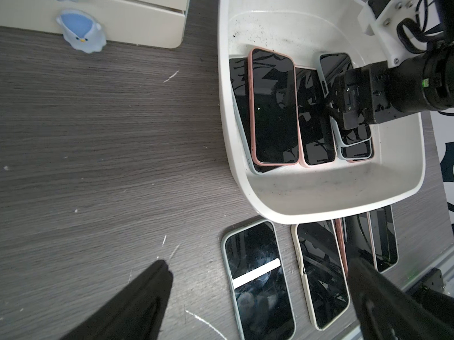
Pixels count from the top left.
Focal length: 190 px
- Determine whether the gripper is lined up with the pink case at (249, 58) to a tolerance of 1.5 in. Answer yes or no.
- No.
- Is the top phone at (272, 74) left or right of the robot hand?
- Right.
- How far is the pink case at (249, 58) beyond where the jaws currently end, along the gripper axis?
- 21.9 cm.
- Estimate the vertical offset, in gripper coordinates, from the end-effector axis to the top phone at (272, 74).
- Up by 7.2 cm.
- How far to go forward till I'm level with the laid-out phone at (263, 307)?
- 7.5 cm.
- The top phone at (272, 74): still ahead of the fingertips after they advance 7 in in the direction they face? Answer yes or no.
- Yes.
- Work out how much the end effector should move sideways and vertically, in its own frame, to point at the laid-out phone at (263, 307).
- Right by 1.0 cm, down by 17.1 cm.
